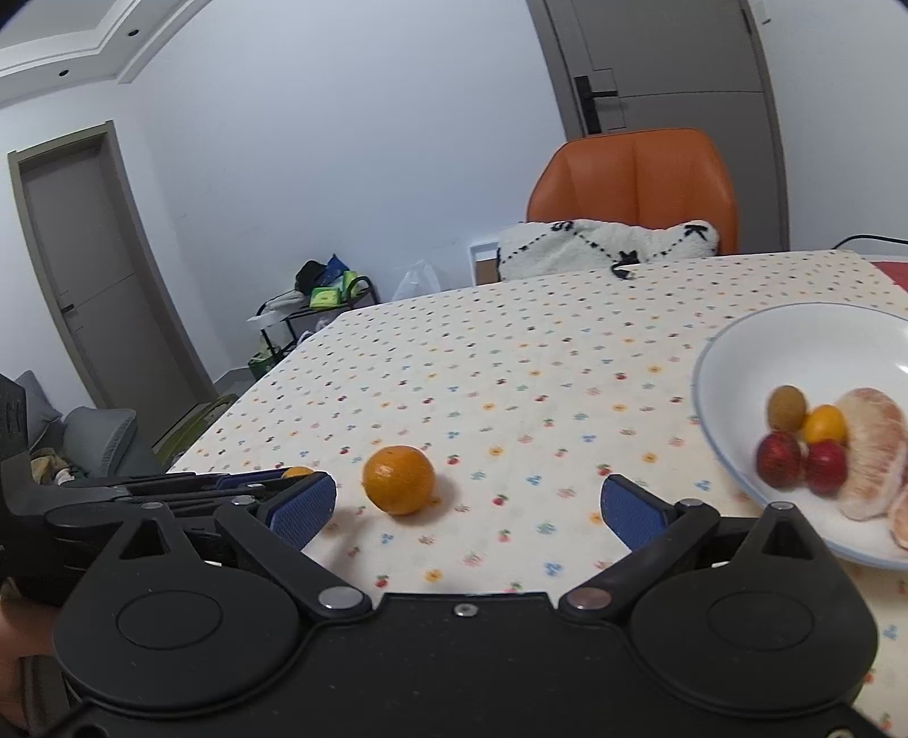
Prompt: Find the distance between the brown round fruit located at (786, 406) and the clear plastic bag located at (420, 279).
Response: 1.52 meters

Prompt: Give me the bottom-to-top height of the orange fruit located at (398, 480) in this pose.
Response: 0.03 meters

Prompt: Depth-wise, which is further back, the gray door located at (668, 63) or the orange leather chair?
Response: the gray door

